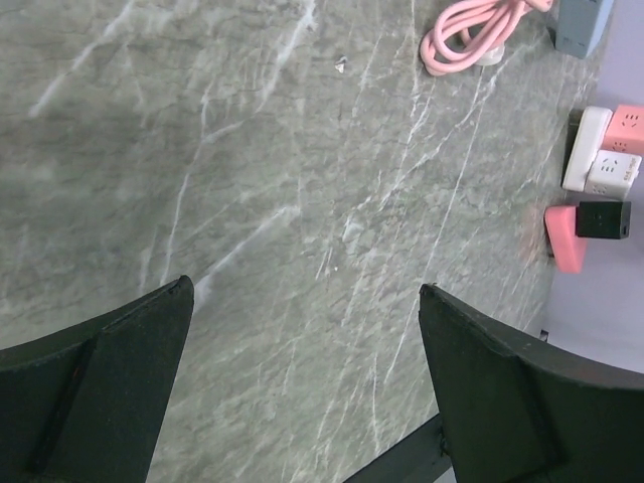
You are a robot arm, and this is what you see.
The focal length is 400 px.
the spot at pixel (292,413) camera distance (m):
0.345
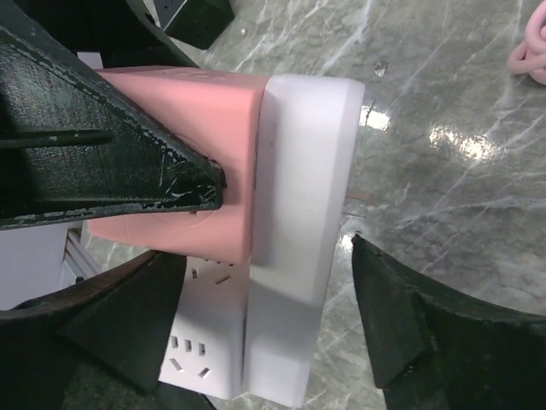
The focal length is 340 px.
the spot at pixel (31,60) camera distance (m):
0.084
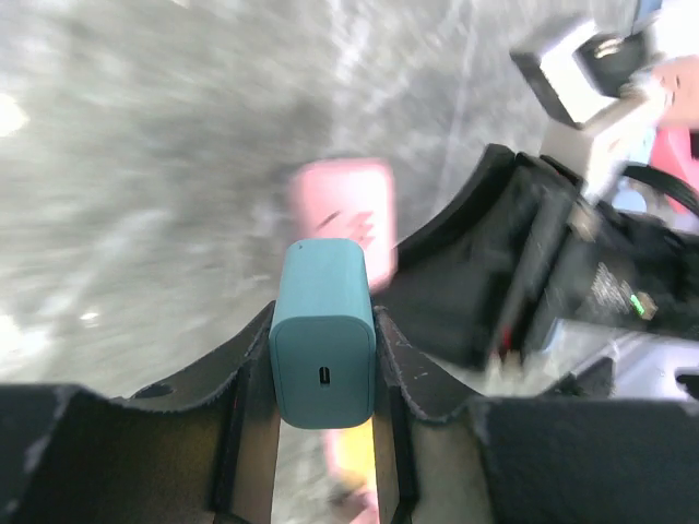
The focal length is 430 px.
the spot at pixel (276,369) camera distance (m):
0.109
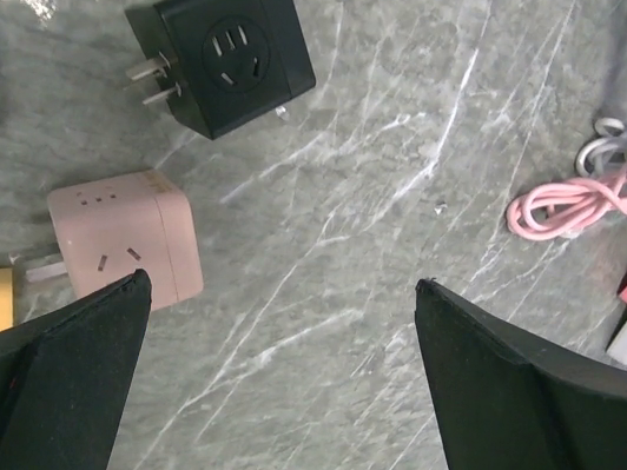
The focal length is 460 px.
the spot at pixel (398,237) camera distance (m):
0.378
